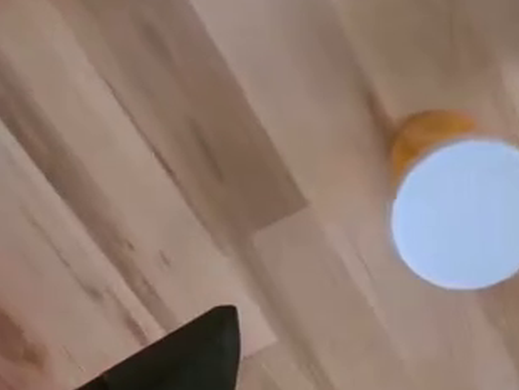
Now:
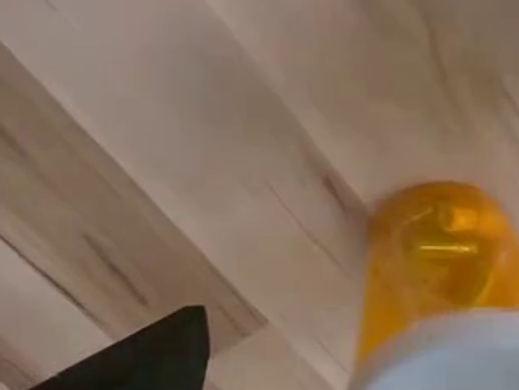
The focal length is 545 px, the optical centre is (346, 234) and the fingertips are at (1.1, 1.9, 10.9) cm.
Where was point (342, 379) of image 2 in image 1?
[354, 260]
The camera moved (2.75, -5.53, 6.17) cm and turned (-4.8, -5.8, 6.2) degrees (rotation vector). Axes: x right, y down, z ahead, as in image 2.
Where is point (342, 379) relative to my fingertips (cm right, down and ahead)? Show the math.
Same point in image 1: (354, 260)
Lens distortion: small
Without the rotation = (354, 260) rotated by (4.8, 5.8, -6.2) degrees = (410, 210)
Parallax in y = 210 - 379 = -169 px
Pixels from centre = 210 - 234 = -24 px
Depth = (focal length · move down - pixels from centre · move ahead) / parallax = (545 · (-5.53) - (-24) · 6.17) / (-169) = (-3013.85 - (-148.08)) / (-169) = -2865.77 / (-169) = 17.0 cm
Right of the camera = (x - centre x) · depth / focal length = (342 - 346) · 17.0 / 545 = -0.1 cm
Down from the camera = (y - centre y) · depth / focal length = (379 - 234) · 17.0 / 545 = 4.5 cm
Offset = (right, down, depth) - fingertips = (-0.1, 4.5, 17.0) - (1.1, 1.9, 10.9) = (-1.2, 2.6, 6.1) cm
Between the fingers? no
